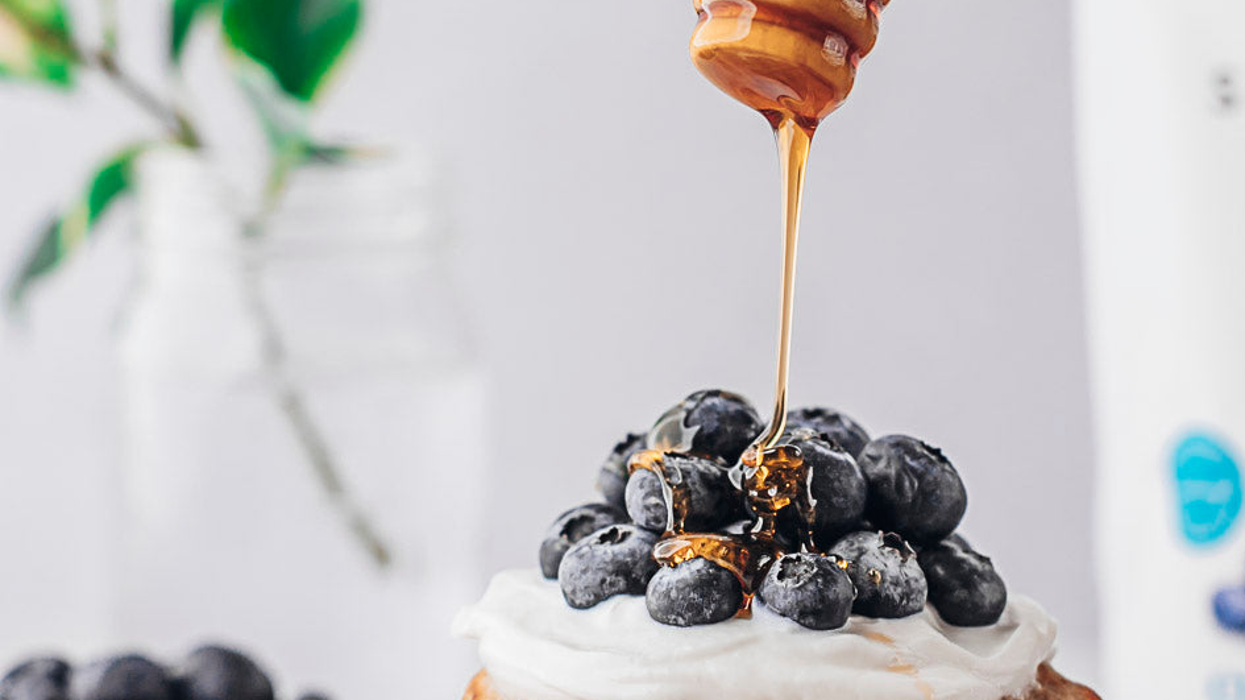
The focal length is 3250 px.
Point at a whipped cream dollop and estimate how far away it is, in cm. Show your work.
Location: (751, 662)
Edge pixels: (460, 636), (1033, 674)
Span in pixels = √((1033 − 460)² + (674 − 636)²) = 574 px
Real span ≈ 9.0 cm
Depth = focal length × real span ÷ span in pixels = 3250 × 9.0 ÷ 574 = 51.0 cm
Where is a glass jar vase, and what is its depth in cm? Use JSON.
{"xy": [304, 435], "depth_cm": 77.1}
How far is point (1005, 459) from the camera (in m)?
0.915
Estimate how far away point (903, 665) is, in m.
0.508
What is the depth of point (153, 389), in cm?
77.5
